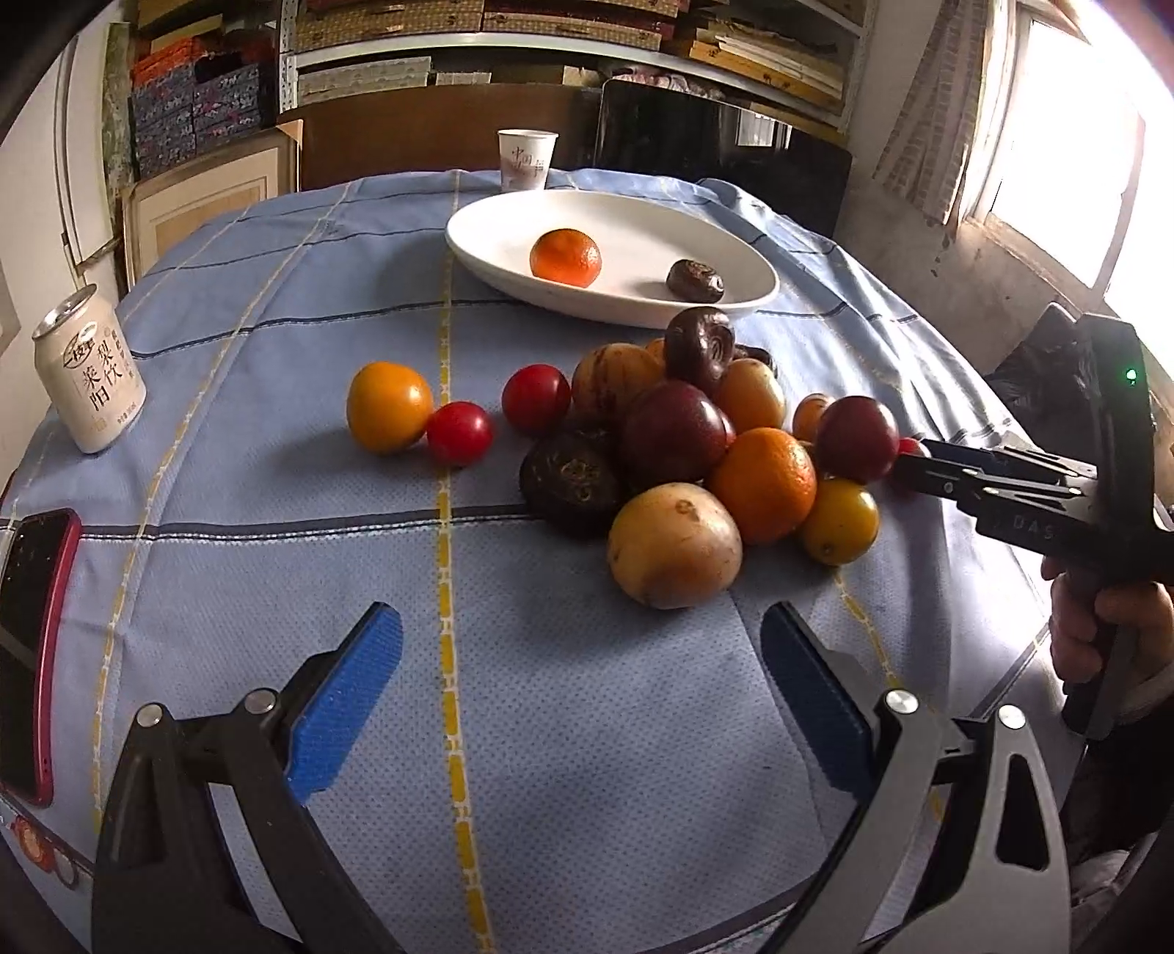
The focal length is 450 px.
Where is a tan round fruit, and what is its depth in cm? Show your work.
Position in the image: (674, 544)
Edges: (614, 579), (730, 516)
Apparent size = sqrt((730 - 614)^2 + (579 - 516)^2) = 132 px
True size: about 4.3 cm
Depth = focal length * true size / apparent size = 450 * 4.3 / 132 = 14.7 cm
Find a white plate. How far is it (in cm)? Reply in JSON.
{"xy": [642, 236], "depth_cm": 38.3}
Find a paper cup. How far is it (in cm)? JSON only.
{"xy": [527, 150], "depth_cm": 41.9}
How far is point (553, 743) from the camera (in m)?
0.117
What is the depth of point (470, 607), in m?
0.145
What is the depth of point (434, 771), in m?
0.106
